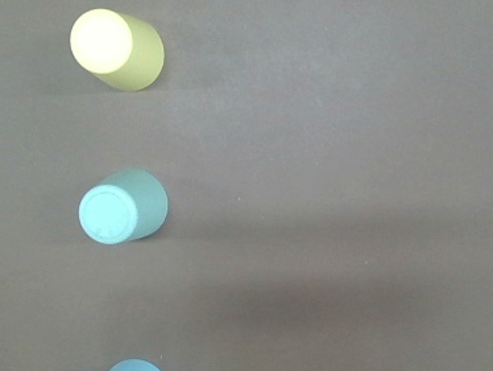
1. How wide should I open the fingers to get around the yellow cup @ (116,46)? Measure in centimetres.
approx. 6.5 centimetres
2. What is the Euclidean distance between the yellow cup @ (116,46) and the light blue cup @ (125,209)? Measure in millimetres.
approx. 146 millimetres
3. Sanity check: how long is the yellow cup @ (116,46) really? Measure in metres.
approx. 0.096 metres
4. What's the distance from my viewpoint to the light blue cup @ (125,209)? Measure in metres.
approx. 0.471 metres
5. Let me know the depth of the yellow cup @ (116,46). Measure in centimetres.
approx. 45.3 centimetres
